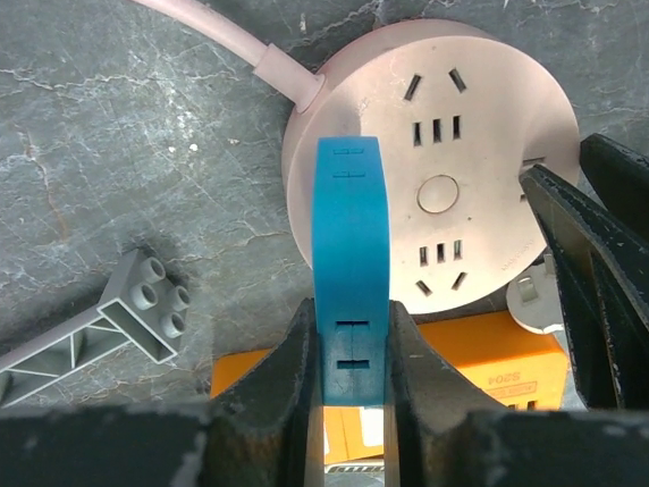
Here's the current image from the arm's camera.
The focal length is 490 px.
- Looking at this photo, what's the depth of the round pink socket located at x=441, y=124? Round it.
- around 6 in
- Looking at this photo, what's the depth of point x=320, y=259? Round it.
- around 4 in
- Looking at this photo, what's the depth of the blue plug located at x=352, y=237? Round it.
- around 4 in
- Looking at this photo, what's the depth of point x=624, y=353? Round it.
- around 5 in
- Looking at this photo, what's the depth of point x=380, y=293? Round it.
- around 4 in
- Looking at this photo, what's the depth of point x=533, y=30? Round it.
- around 6 in
